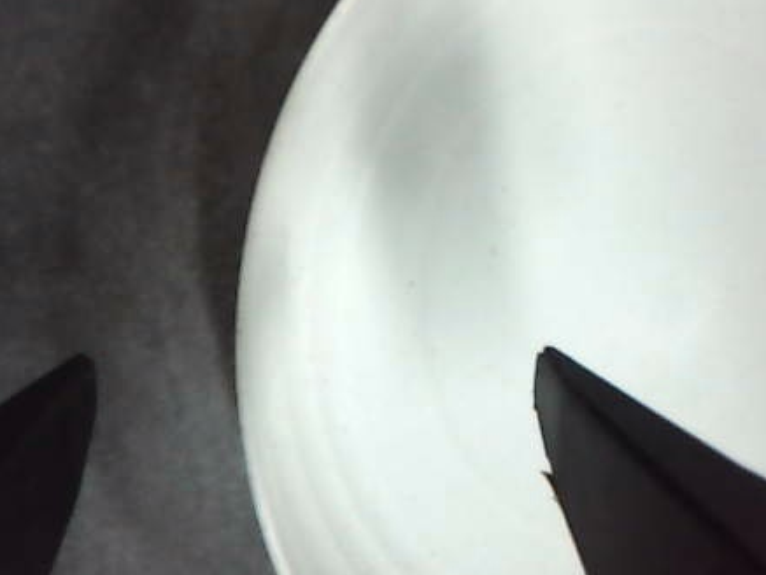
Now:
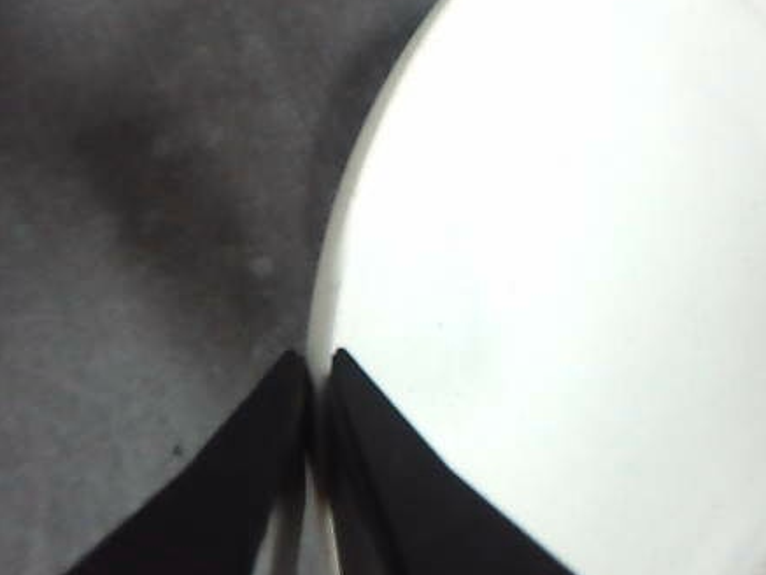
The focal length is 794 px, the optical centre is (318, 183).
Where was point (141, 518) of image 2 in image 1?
on the gripper
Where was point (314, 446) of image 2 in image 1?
on the gripper
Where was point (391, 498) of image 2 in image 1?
on the gripper
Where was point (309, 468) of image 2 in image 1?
on the gripper
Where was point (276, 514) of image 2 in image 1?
on the gripper
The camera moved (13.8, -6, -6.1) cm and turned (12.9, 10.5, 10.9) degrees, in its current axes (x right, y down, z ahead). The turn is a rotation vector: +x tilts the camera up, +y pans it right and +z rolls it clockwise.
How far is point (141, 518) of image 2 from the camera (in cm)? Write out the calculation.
Match in image 1: it moves with the camera, so can't triangulate
Estimated depth ≈ 7.9 cm
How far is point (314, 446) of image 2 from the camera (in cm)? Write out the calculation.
Match in image 1: it moves with the camera, so can't triangulate
Estimated depth ≈ 11.3 cm
